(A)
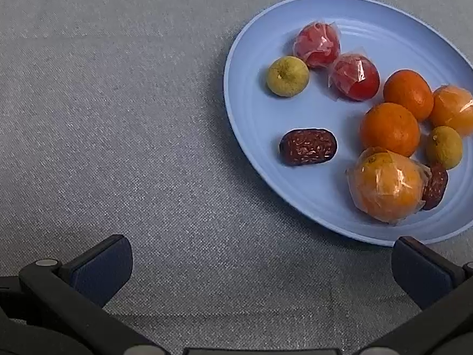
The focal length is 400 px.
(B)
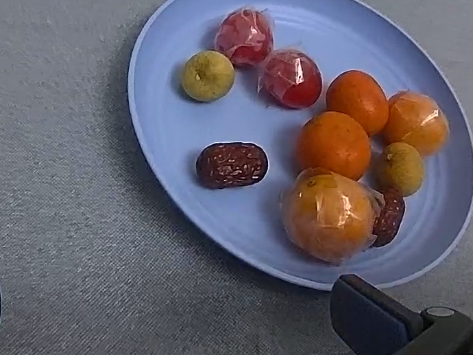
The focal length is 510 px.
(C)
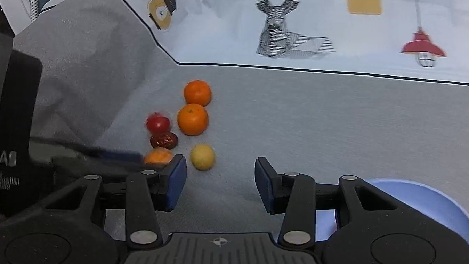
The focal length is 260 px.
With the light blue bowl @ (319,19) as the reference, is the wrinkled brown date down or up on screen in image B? down
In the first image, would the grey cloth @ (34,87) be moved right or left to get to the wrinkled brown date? right
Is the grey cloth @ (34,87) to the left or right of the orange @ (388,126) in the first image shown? left
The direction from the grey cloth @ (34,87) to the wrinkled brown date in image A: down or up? down
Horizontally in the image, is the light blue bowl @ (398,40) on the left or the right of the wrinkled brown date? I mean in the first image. right
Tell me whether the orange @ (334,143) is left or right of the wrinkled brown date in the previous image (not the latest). right
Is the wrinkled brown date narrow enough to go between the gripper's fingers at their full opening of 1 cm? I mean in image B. nope
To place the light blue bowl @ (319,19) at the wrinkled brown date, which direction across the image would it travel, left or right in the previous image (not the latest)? left
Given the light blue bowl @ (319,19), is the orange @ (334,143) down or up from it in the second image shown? down
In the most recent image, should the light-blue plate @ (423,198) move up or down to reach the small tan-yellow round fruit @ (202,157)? up
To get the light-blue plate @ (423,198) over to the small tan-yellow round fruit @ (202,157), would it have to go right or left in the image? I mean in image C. left
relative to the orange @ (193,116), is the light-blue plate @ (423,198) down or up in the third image down
